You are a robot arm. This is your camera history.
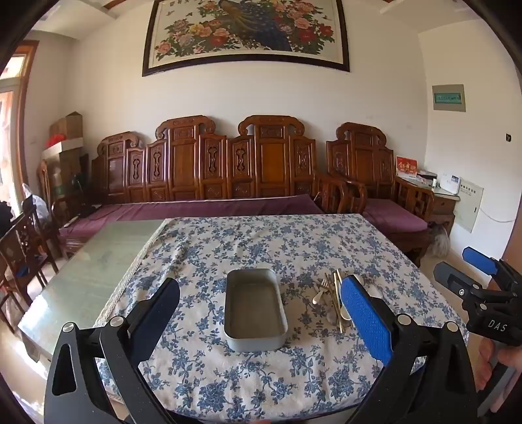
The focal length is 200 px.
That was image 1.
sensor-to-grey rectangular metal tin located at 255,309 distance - 0.4 meters
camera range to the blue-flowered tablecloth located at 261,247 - 0.7 meters
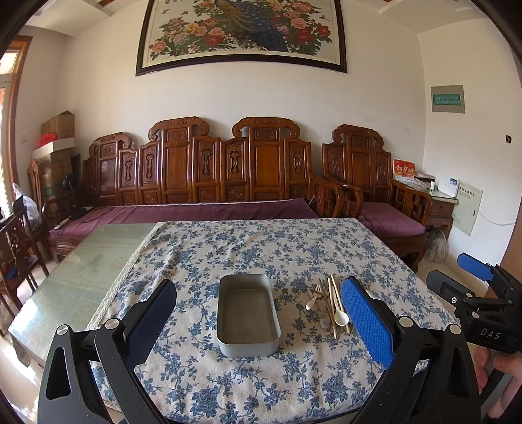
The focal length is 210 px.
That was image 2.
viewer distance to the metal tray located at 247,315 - 0.4 meters
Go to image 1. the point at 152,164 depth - 1.5 meters
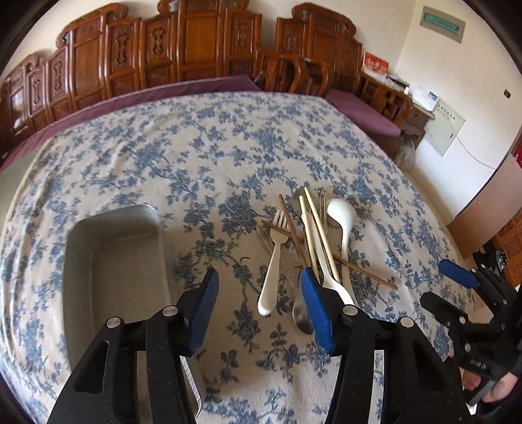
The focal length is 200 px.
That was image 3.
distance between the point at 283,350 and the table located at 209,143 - 0.3 meters
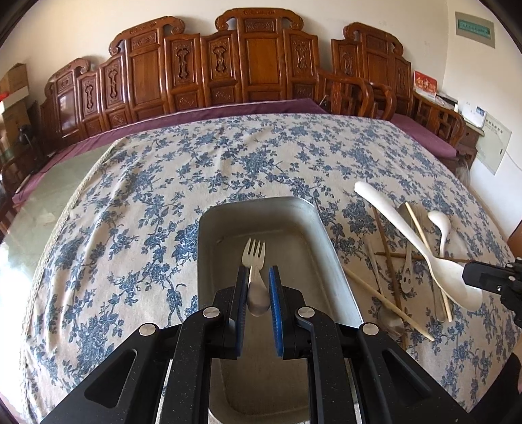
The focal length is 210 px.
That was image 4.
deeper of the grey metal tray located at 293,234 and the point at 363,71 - the point at 363,71
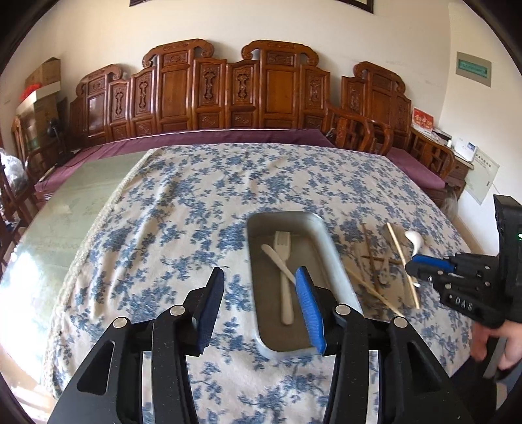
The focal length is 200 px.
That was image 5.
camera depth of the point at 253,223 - 0.3 meters
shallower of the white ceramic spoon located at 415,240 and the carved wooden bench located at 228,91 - the white ceramic spoon
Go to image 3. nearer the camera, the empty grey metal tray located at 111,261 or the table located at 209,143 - the empty grey metal tray
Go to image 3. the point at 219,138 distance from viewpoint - 0.4 meters
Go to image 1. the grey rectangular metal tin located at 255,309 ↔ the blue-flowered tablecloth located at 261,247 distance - 0.3 meters
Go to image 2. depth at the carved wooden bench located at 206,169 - 1.5 meters
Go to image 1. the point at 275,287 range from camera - 0.5 meters
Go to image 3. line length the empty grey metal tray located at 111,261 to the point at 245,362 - 0.2 meters
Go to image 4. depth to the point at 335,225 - 0.3 meters
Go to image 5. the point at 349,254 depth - 0.3 meters
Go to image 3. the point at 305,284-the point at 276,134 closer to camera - the point at 305,284
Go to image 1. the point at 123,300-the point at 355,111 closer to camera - the point at 123,300
